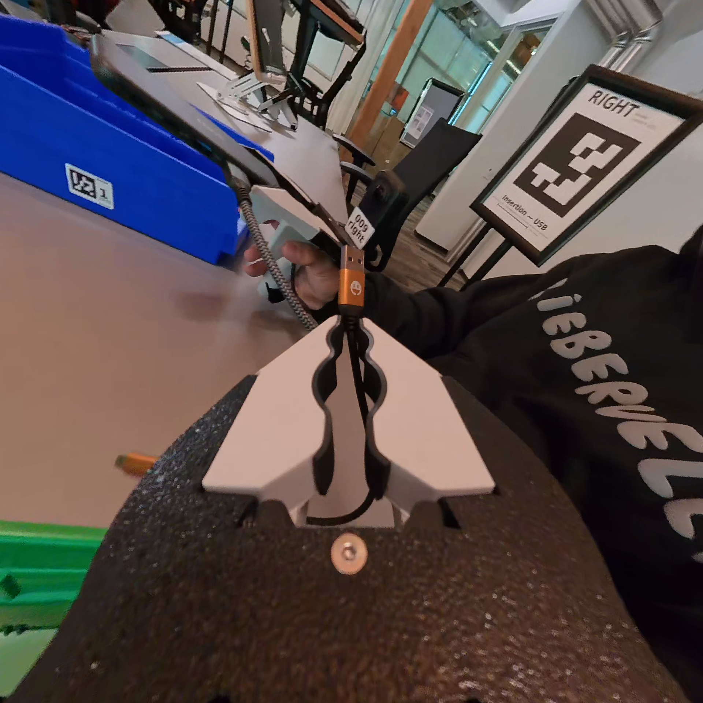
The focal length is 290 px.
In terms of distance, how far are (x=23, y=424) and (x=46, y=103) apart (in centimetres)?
27.8

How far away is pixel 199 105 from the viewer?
0.807 meters

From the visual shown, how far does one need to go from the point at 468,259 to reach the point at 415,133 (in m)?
2.614

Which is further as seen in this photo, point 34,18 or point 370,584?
point 34,18

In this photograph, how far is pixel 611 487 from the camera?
27.5 cm

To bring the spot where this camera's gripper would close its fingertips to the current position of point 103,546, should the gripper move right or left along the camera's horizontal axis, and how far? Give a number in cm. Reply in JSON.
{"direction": "left", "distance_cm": 4.6}

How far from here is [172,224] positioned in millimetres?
335

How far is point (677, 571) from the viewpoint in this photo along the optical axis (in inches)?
9.50

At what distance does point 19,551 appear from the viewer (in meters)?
0.089

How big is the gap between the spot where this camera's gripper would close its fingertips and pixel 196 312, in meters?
0.226

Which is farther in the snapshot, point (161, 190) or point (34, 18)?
point (34, 18)

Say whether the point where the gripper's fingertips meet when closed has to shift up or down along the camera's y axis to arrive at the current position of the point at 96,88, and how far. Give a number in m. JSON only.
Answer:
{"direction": "up", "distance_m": 0.342}

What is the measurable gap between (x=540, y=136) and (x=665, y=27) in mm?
3833

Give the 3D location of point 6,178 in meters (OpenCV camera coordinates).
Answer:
(-0.353, -0.178, 0.302)

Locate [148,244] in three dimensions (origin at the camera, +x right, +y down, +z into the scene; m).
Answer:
(-0.235, -0.124, 0.341)

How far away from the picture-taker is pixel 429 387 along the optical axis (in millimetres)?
92

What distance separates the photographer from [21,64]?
1.106 ft

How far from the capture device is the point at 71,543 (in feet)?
0.296

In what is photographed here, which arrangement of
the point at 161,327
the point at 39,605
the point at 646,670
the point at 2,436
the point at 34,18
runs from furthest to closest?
the point at 34,18, the point at 161,327, the point at 2,436, the point at 39,605, the point at 646,670

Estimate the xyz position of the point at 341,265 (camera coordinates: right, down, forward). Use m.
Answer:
(-0.005, -0.043, 0.147)

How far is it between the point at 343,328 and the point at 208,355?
196 mm

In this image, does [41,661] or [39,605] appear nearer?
[41,661]

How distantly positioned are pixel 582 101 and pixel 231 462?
877 millimetres

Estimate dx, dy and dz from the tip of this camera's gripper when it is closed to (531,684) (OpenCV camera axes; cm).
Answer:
(2.3, 5.7, -11.5)

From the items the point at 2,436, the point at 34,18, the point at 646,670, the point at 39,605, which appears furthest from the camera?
the point at 34,18

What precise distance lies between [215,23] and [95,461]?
254.60 inches

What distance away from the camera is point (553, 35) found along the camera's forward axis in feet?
9.261
